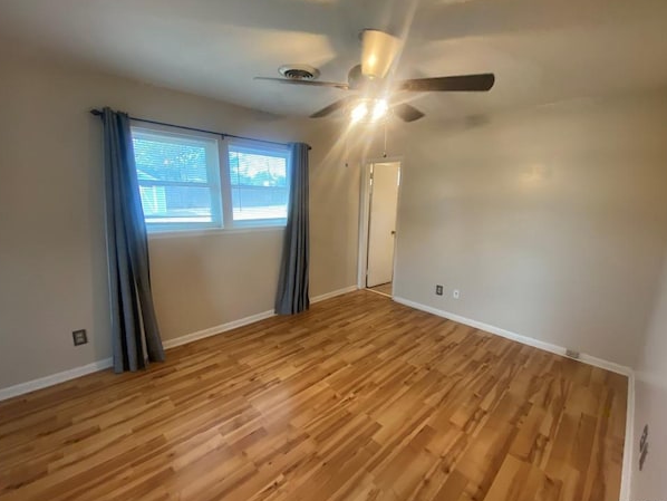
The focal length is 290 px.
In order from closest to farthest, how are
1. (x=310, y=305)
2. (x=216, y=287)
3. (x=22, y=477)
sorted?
(x=22, y=477) < (x=216, y=287) < (x=310, y=305)

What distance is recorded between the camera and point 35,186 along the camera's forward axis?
210 cm

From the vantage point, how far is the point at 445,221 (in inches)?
139

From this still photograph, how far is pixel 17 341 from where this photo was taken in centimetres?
213

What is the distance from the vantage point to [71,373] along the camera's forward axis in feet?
7.73

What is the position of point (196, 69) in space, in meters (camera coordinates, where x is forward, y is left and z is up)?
(2.16, 0.98, 1.30)

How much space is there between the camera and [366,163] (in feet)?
14.2

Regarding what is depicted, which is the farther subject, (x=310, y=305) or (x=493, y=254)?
(x=310, y=305)

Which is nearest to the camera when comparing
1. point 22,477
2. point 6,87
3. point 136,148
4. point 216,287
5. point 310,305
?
point 22,477

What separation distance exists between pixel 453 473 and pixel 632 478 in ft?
2.90

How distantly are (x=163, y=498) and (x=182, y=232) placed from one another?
80.0 inches

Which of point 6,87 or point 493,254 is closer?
point 6,87

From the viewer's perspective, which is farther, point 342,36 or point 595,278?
point 595,278

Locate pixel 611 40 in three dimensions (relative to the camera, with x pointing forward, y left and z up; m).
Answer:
(1.56, -1.50, 1.13)

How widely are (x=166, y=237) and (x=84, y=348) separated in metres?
1.09

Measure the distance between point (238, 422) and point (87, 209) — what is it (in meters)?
1.97

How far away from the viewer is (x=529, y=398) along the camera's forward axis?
2.16 meters

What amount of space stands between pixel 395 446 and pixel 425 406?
453 mm

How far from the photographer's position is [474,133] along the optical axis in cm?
317

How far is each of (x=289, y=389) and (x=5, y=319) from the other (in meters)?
2.04

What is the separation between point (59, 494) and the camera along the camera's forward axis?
1.45 metres

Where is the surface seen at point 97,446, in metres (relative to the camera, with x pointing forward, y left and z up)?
(1.73, 1.39, -1.16)

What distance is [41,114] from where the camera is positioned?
2082mm
